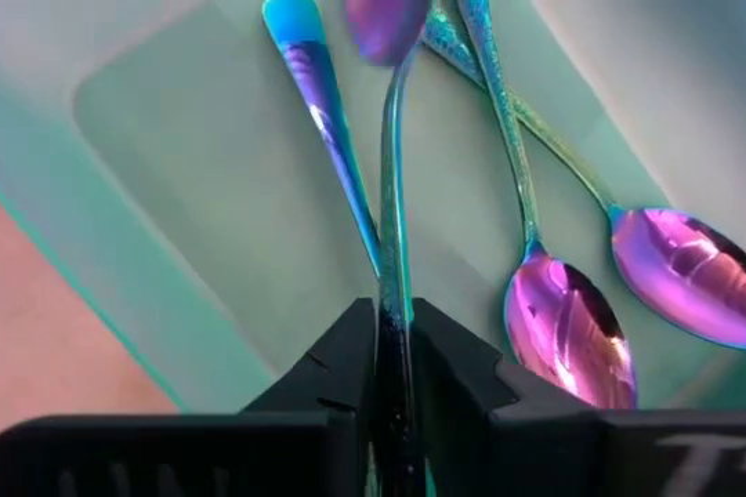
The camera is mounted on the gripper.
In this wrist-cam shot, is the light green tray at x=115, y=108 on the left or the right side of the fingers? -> left
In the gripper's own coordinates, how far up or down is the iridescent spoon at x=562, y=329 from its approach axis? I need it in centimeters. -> 2.4 cm down
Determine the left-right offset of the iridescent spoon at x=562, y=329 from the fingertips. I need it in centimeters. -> 6.0 cm right
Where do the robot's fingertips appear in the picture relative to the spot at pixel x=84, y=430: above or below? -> above
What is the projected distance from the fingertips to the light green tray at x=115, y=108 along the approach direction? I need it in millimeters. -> 64 mm
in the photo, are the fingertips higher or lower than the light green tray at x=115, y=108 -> lower
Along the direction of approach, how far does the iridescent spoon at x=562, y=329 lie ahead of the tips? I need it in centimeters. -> 3.9 cm
